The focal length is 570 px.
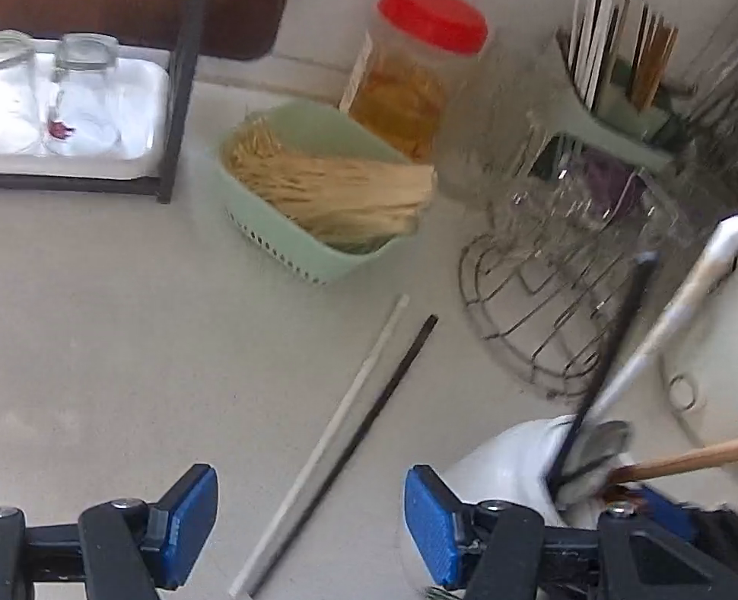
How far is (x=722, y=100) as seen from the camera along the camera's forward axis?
507 millimetres

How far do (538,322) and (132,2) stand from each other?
418 mm

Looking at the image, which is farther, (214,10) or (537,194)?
(537,194)

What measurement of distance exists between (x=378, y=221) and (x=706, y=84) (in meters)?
0.450

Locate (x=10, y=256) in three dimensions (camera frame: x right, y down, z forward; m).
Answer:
(-0.238, -0.033, 0.327)

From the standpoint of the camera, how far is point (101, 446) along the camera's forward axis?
286 mm

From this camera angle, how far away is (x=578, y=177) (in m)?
0.411

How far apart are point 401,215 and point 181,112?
0.526ft

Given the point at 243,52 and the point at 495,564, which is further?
the point at 243,52

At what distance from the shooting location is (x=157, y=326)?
34.4cm

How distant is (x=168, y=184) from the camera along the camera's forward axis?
39.2 centimetres

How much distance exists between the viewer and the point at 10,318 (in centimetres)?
30.4

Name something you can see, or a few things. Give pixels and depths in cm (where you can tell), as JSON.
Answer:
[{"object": "pale counter", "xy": [8, 362], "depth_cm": 28.8}, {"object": "white ceramic mug", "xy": [496, 467]}, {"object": "red-lidded jar", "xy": [411, 71], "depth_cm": 43.6}, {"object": "black chopstick", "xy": [372, 414], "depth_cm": 36.9}, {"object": "white chopstick", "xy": [335, 430], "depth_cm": 35.1}]

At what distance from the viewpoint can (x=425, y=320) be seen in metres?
0.437

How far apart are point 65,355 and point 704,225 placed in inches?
21.42

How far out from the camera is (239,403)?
336 millimetres

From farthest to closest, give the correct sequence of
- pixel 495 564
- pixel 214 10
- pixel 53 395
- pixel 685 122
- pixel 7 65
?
1. pixel 685 122
2. pixel 214 10
3. pixel 7 65
4. pixel 53 395
5. pixel 495 564

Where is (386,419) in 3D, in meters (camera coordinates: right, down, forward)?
(0.012, 0.078, 0.370)
